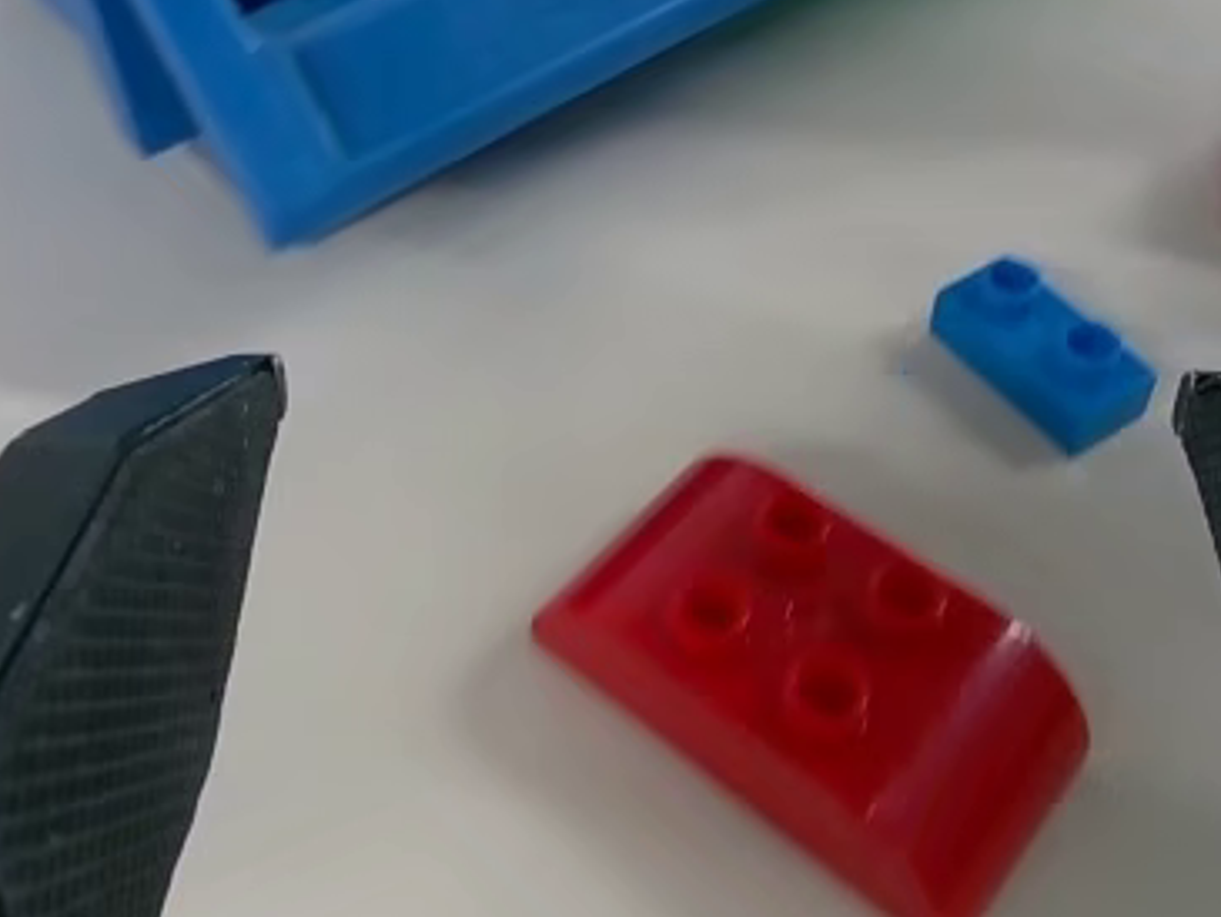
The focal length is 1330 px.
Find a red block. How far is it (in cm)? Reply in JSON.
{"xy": [901, 724], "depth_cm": 14.9}
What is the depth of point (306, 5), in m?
0.244
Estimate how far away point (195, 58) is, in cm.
19.5
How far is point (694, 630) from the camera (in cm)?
15.7
